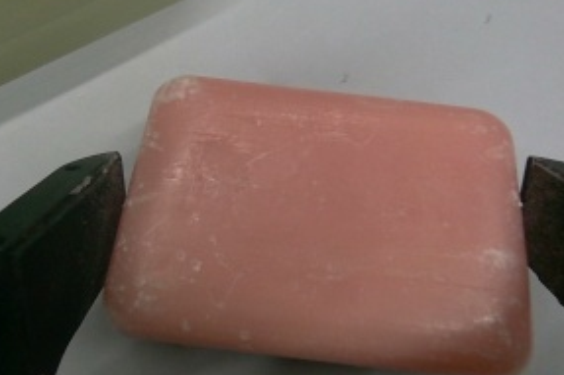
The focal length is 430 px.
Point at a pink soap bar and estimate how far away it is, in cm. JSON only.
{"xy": [317, 222], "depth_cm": 7.3}
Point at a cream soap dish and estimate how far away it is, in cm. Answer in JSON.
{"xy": [8, 0], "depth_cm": 10.1}
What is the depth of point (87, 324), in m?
0.096
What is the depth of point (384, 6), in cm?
13.3
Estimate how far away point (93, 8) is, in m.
0.116
